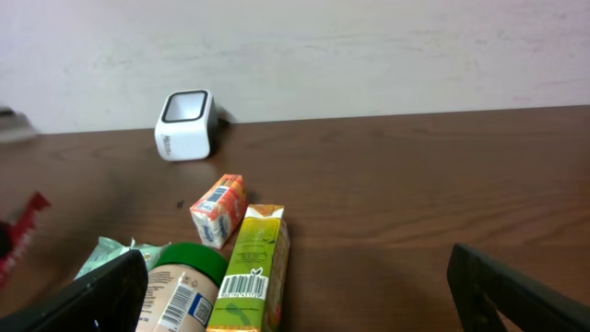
Check whether the jar at pixel (187, 273) sits less than 80 mm away from the jaw tips.

no

